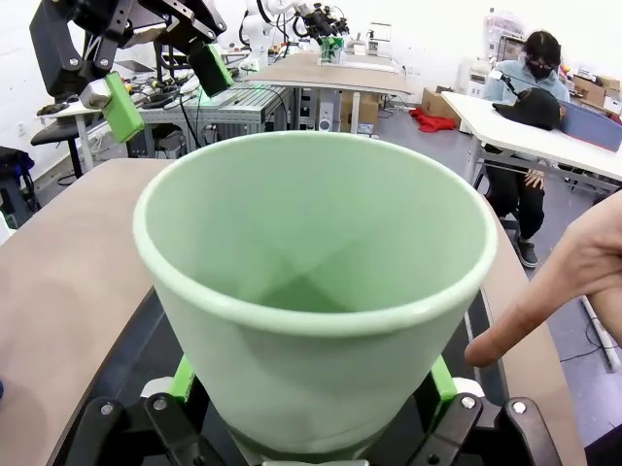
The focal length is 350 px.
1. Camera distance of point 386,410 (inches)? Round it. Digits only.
3
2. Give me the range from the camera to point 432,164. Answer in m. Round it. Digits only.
0.10
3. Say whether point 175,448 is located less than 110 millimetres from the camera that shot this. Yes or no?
yes
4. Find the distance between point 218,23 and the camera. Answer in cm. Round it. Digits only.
23
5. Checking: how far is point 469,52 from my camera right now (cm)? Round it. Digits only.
369
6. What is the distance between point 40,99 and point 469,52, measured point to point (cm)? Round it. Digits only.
476
